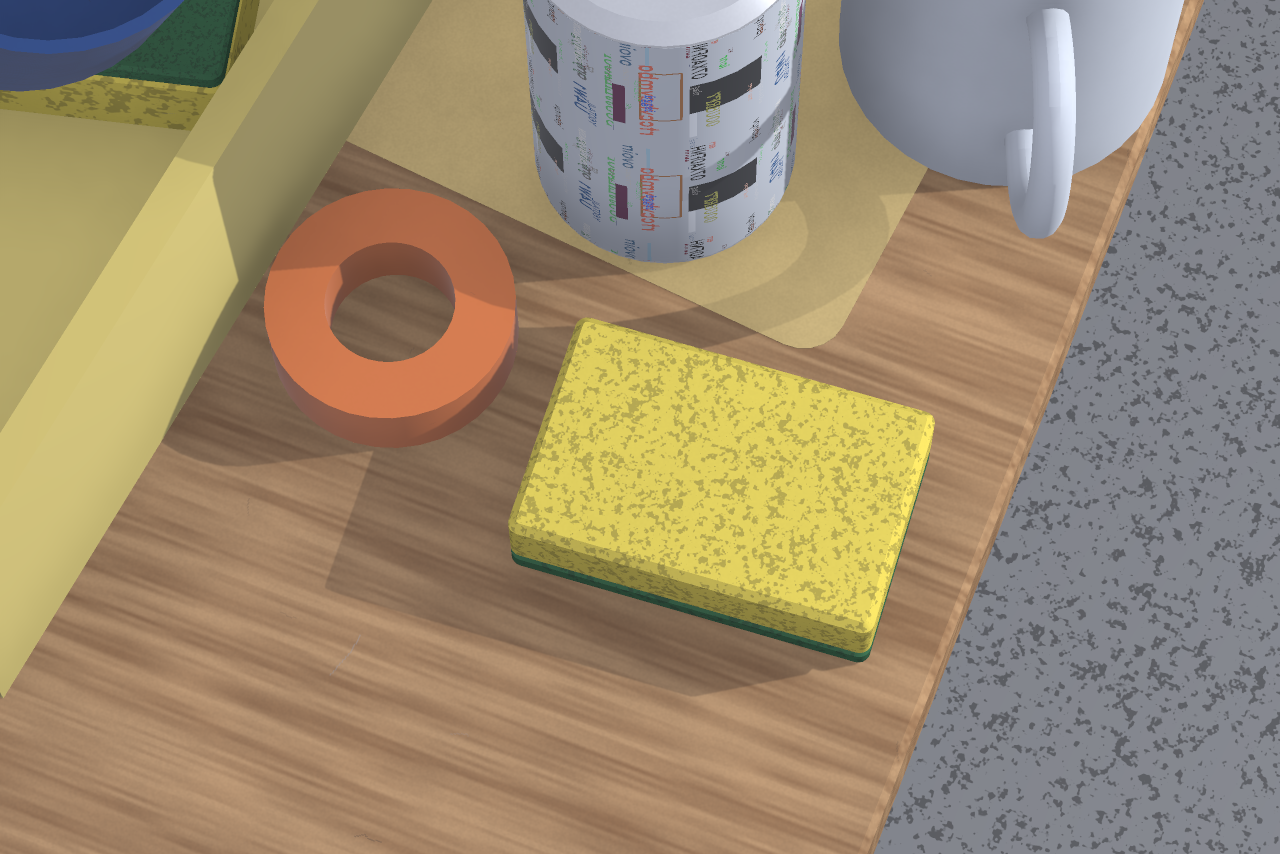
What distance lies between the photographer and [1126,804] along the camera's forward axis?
1.74 meters

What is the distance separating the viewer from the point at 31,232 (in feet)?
3.09

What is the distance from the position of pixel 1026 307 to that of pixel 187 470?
211 millimetres

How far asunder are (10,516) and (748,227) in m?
0.20

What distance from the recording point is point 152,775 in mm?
890

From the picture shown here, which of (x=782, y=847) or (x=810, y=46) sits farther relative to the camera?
(x=810, y=46)

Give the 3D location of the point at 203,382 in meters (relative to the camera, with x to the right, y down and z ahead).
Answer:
(-0.108, -0.011, 0.929)

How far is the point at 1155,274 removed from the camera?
6.041 ft

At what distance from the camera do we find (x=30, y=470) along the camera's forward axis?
84.4 centimetres

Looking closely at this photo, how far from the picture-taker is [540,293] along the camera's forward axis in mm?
937

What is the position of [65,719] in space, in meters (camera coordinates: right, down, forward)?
(-0.137, 0.070, 0.896)

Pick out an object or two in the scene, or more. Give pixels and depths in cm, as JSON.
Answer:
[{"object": "sponge", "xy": [721, 489], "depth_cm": 89.1}]

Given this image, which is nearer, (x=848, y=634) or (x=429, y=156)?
(x=848, y=634)

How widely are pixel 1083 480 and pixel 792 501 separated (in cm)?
92.8

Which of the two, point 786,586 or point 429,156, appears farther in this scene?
point 429,156

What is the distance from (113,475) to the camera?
2.953 ft

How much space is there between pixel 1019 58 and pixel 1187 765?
2.987 ft

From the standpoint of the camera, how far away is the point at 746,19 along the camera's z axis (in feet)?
2.73
